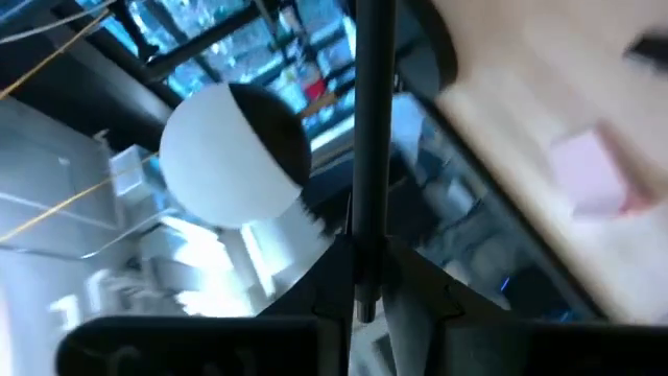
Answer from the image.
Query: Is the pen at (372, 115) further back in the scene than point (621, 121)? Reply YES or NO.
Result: NO
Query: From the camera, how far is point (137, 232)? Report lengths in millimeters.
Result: 3831 mm
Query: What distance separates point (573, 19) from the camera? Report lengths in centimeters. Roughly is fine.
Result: 24 cm
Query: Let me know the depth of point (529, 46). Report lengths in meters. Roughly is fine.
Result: 0.30 m
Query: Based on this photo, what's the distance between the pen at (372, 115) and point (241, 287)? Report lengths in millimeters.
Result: 4892 mm
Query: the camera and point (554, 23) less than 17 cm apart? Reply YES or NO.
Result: NO
